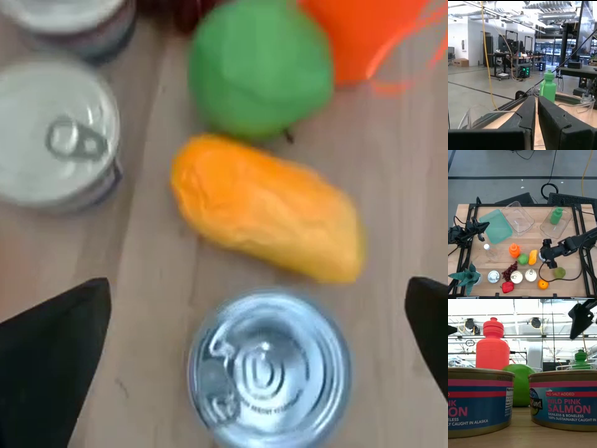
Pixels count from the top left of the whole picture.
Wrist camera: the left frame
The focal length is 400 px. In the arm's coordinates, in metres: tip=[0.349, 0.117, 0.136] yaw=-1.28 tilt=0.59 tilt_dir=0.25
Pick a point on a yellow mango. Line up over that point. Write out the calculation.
Yellow mango: at (269, 224)
Spot straight below the gripper: (233, 306)
Gap right in the image ≈ 0.017 m
Gap up in the image ≈ 0.040 m
Image right, in the arm's axes = (cos(yaw), sin(yaw)) = (cos(-1.28), sin(-1.28)) = (0.287, -0.958)
Image up, in the arm's axes = (-sin(yaw), cos(yaw)) = (0.958, 0.287)
Move = gap right · image right + gap up · image up = 0.017 · (0.287, -0.958) + 0.040 · (0.958, 0.287) = (0.043, -0.005) m
Target = tip + move = (0.349, 0.117) + (0.043, -0.005) = (0.392, 0.112) m
Length of the move = √(0.043² + (-0.005)²) = 0.043 m
Lined up before moving (within 0.02 m)? 0.043 ≥ 0.02, so no
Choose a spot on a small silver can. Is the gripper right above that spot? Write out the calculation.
Small silver can: at (268, 366)
Spot straight below the gripper: (233, 306)
Gap right in the image ≈ 0.017 m
Gap up in the image ≈ -0.030 m
Image right, in the arm's axes = (cos(yaw), sin(yaw)) = (cos(-1.28), sin(-1.28)) = (0.287, -0.958)
Image up, in the arm's axes = (-sin(yaw), cos(yaw)) = (0.958, 0.287)
Move = gap right · image right + gap up · image up = 0.017 · (0.287, -0.958) + (-0.030) · (0.958, 0.287) = (-0.024, -0.025) m
Target = tip + move = (0.349, 0.117) + (-0.024, -0.025) = (0.325, 0.092) m
Length of the move = √((-0.024)² + (-0.025)²) = 0.035 m
Lined up (within 0.02 m)? 0.035 ≥ 0.02, so no
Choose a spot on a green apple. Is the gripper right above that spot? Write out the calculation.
Green apple: at (261, 68)
Spot straight below the gripper: (233, 306)
Gap right in the image ≈ 0.011 m
Gap up in the image ≈ 0.111 m
Image right, in the arm's axes = (cos(yaw), sin(yaw)) = (cos(-1.28), sin(-1.28)) = (0.287, -0.958)
Image up, in the arm's axes = (-sin(yaw), cos(yaw)) = (0.958, 0.287)
Move = gap right · image right + gap up · image up = 0.011 · (0.287, -0.958) + 0.111 · (0.958, 0.287) = (0.109, 0.021) m
Target = tip + move = (0.349, 0.117) + (0.109, 0.021) = (0.458, 0.138) m
Length of the move = √(0.109² + 0.021²) = 0.111 m
Lined up (within 0.02 m)? 0.111 ≥ 0.02, so no
